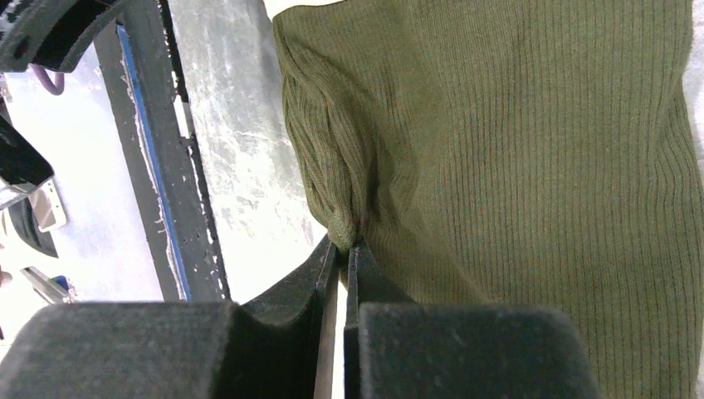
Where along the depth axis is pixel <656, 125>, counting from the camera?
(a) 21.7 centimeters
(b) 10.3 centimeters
b
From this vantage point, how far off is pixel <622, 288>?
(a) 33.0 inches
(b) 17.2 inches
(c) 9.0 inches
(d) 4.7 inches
d
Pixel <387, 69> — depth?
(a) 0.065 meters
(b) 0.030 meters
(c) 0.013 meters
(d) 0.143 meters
d
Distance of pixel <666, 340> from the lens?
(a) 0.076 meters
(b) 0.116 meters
b
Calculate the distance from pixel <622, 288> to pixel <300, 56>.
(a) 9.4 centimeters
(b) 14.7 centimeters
b
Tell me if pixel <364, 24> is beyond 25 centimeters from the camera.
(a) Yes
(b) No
b
